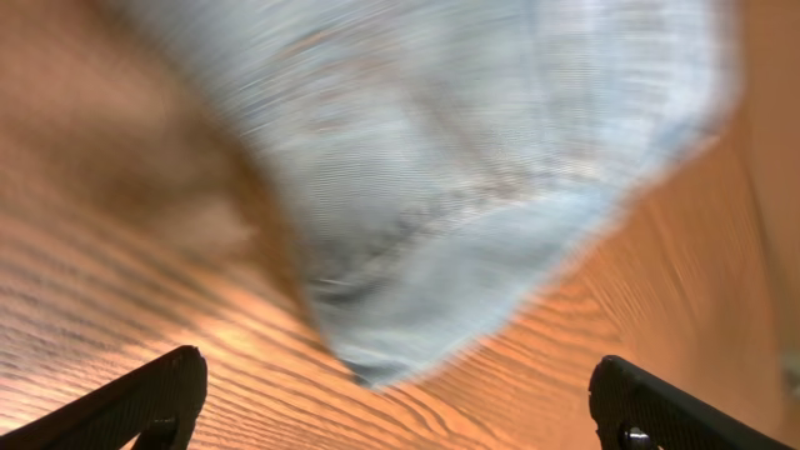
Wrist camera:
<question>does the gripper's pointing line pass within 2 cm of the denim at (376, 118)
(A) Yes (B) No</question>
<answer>B</answer>
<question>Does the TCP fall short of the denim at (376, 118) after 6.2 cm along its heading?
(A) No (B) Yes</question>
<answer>B</answer>
